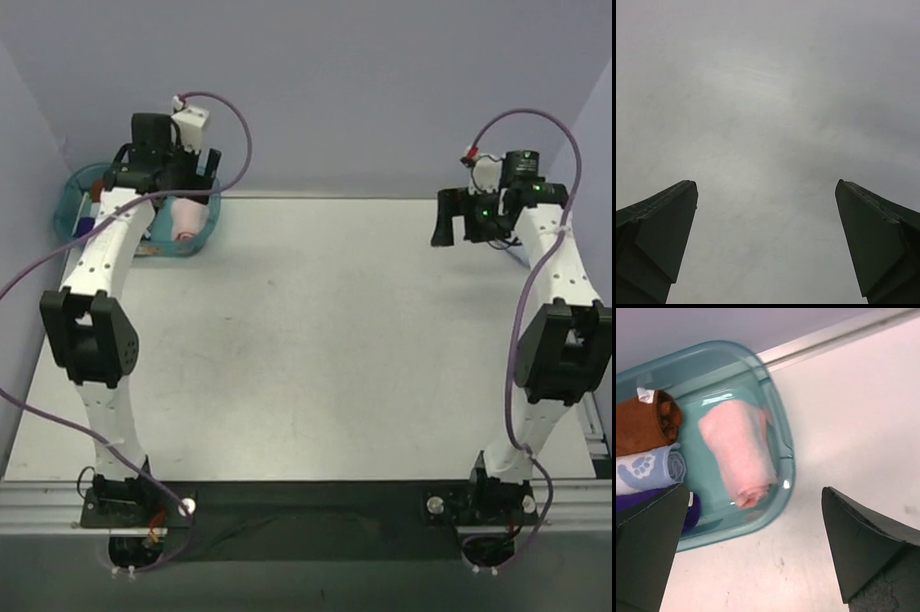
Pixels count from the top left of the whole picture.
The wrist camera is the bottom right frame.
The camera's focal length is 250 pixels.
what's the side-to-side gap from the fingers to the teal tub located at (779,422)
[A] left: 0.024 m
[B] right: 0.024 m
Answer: [B]
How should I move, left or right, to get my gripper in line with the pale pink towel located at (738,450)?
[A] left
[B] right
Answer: [A]
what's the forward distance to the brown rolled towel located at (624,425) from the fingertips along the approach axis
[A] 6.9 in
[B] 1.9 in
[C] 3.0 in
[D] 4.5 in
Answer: [A]
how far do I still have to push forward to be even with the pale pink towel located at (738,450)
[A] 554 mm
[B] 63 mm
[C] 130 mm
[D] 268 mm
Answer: [C]
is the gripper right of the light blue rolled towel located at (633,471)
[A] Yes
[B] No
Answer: [A]
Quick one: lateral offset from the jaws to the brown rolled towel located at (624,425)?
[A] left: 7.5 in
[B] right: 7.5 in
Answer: [A]
